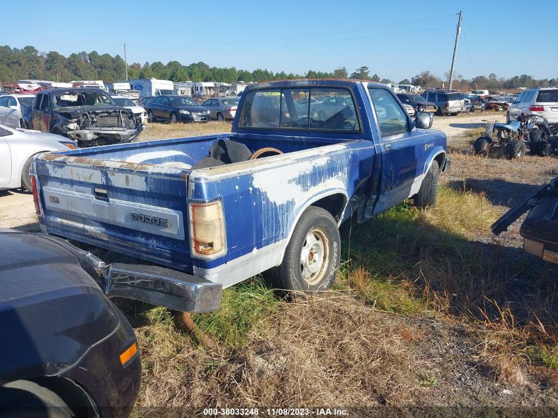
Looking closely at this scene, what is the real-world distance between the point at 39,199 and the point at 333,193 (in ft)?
8.01

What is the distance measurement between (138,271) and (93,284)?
17.1 inches

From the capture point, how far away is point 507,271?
4.37 meters

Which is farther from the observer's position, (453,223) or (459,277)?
(453,223)

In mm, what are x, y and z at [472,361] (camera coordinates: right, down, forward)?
(1375, 1084, 3096)

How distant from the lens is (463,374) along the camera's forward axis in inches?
117

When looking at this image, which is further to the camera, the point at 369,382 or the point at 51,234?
the point at 51,234

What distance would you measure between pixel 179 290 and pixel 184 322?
775mm

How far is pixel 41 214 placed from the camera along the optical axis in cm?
364

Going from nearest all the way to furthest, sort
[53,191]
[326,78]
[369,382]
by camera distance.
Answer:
[369,382] → [53,191] → [326,78]

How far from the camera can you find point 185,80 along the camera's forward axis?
7331 centimetres

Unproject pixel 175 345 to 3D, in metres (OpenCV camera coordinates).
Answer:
(-0.76, 1.00, 3.20)

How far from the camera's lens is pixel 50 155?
3.46 metres

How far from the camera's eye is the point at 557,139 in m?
11.8

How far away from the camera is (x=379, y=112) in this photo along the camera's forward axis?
15.6 ft

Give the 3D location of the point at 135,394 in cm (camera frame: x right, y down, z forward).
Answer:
(-70, 91, 213)

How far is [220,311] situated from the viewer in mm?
3436

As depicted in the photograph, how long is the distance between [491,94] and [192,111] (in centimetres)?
5395

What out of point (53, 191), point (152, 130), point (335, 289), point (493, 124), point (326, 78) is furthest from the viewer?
point (152, 130)

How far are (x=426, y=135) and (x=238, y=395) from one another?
168 inches

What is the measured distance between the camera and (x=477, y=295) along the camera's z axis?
3.93 meters

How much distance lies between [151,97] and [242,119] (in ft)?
65.4

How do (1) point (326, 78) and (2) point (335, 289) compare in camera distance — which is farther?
(1) point (326, 78)
